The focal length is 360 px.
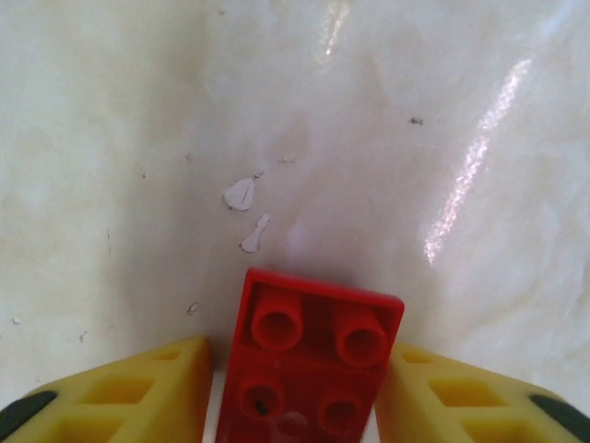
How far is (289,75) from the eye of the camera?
0.077 m

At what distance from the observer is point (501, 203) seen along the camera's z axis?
83 millimetres

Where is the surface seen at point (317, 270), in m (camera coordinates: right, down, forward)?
(0.007, 0.011, 0.088)

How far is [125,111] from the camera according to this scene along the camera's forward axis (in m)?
0.079

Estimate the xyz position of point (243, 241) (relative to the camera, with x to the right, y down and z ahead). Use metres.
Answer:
(-0.011, 0.004, 0.086)

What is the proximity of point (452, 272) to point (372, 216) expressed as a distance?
24 mm

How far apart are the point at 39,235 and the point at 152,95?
0.044 m

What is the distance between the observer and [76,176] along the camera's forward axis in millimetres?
83

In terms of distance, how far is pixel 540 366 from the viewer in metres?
0.094

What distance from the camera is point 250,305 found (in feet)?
0.237

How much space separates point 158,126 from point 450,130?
0.064 metres

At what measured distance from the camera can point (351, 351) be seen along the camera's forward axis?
0.233ft

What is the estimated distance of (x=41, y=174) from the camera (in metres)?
0.083

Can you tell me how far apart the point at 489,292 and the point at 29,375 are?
0.400 ft
